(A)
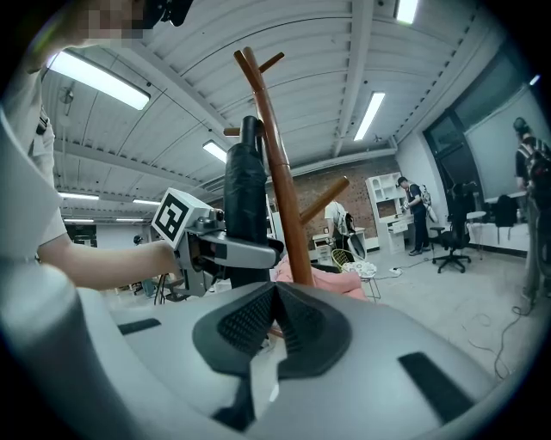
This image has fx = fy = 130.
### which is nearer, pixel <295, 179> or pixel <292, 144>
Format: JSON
{"answer": "pixel <292, 144>"}

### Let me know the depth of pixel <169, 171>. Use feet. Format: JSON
{"answer_ft": 7.3}

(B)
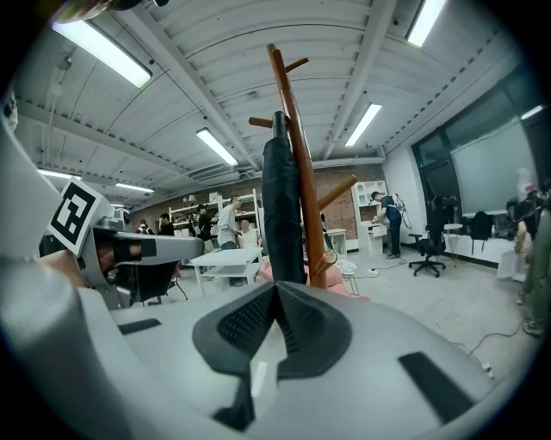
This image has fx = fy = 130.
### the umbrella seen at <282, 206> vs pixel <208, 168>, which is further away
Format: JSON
{"answer": "pixel <208, 168>"}

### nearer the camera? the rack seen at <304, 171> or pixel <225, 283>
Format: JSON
{"answer": "rack seen at <304, 171>"}

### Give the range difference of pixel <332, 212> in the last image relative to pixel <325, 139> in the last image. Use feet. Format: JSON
{"answer_ft": 2.3}

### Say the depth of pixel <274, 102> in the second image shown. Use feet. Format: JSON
{"answer_ft": 4.7}

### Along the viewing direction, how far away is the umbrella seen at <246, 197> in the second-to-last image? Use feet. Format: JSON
{"answer_ft": 0.5}

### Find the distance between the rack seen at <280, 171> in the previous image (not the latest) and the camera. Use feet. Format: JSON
{"answer_ft": 0.6}

